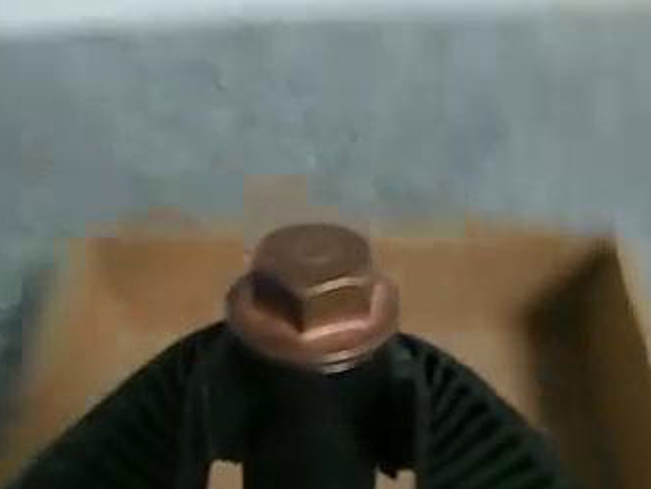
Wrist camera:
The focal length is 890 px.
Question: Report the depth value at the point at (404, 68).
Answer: It's about 14.1 in away.

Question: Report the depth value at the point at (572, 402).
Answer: It's about 10.1 in away.

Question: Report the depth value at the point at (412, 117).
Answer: It's about 13.3 in away.

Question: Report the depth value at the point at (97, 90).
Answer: It's about 13.7 in away.

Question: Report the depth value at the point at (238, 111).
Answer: It's about 13.4 in away.

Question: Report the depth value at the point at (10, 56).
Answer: It's about 14.1 in away.

